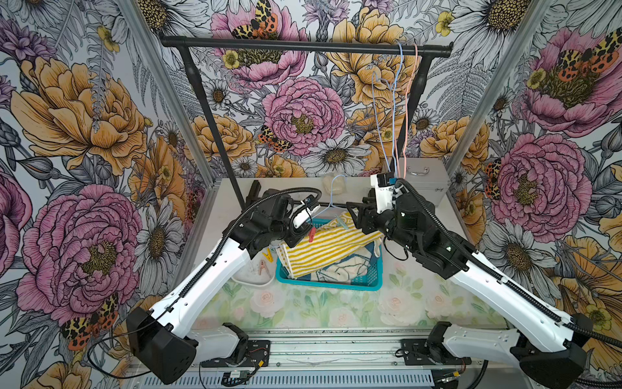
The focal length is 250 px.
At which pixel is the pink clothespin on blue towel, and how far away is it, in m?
(262, 264), 0.933 m
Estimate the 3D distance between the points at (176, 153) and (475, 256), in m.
1.05
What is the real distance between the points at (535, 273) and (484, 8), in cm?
82.7
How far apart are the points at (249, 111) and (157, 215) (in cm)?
52.0
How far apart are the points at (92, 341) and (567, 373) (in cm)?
98.4
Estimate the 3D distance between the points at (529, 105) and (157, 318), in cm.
111.7
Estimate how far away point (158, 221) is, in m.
0.87
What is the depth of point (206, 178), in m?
1.23
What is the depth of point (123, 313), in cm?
71.1
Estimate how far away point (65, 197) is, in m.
0.55
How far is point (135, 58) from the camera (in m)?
0.77
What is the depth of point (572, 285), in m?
0.65
